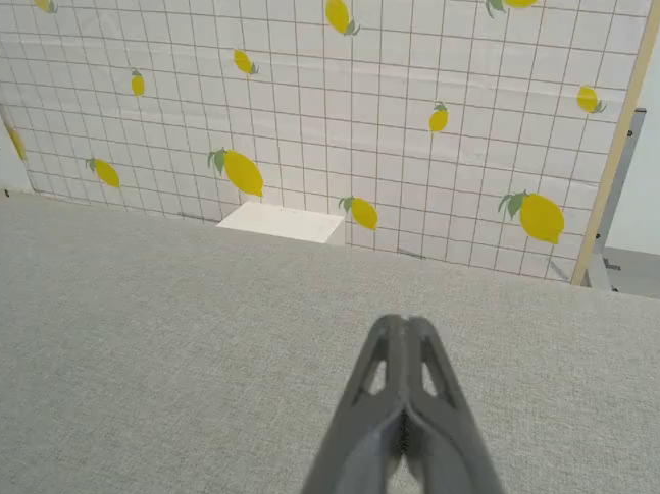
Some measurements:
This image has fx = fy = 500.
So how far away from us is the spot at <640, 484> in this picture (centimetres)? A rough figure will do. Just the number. 23
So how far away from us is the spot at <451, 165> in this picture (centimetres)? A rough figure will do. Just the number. 88
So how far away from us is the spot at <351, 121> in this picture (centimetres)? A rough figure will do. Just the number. 92
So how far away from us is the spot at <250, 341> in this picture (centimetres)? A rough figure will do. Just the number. 34
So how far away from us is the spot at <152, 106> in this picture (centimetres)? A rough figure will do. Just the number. 105
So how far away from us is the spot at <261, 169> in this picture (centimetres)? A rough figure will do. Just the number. 103
